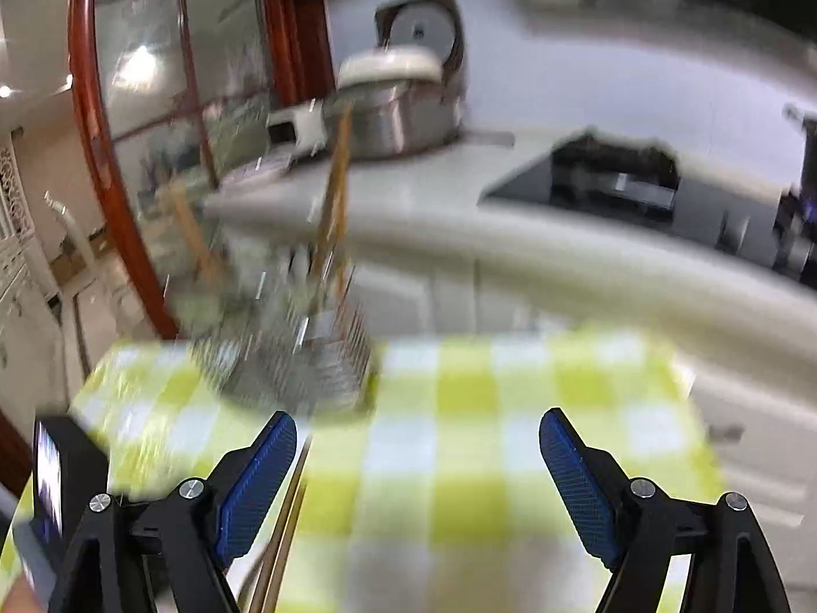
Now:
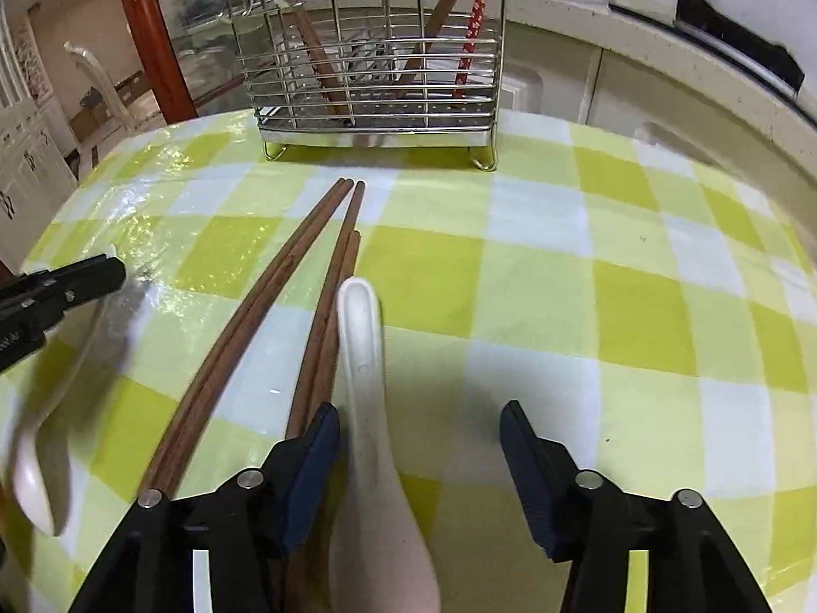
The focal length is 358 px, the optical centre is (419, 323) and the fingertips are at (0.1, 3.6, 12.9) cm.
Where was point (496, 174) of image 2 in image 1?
[374, 416]
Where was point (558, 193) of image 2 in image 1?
[417, 424]
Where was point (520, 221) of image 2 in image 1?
[386, 457]
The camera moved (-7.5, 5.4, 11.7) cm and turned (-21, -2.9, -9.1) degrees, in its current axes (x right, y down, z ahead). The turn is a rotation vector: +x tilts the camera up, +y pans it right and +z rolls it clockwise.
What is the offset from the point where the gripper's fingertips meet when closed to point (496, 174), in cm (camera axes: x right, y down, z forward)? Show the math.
Match in image 1: (374, 416)
Lens distortion: too large to triangulate
Estimated depth ≈ 20.0 cm
Right of the camera ≈ 4.7 cm
Down from the camera ≈ -9.0 cm
Offset = (right, down, depth) - fingertips = (4.7, -9.0, 20.0) - (0.1, 3.6, 12.9) = (4.6, -12.6, 7.1) cm
Would closing now pinch that exact spot? no
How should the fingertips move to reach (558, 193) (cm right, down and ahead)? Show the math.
Match in image 1: (417, 424)
Lens distortion: too large to triangulate
Estimated depth ≈ 19.1 cm
Right of the camera ≈ 8.2 cm
Down from the camera ≈ -7.7 cm
Offset = (right, down, depth) - fingertips = (8.2, -7.7, 19.1) - (0.1, 3.6, 12.9) = (8.1, -11.3, 6.2) cm
Would closing now pinch that exact spot? no
